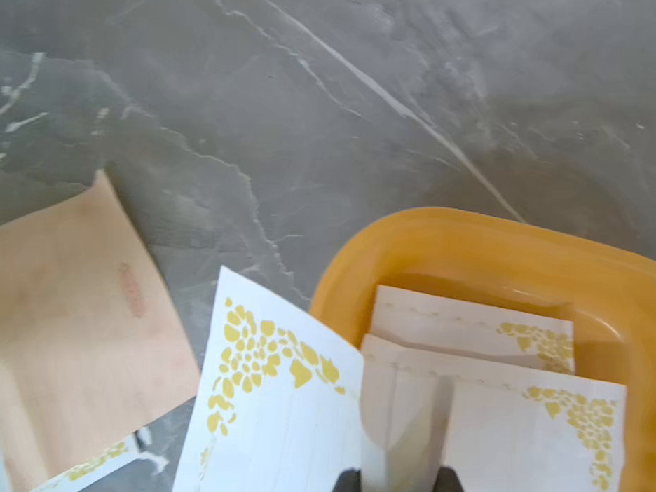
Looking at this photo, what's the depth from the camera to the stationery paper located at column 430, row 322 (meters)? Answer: 0.236 m
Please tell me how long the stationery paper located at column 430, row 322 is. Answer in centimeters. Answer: 9.8 cm
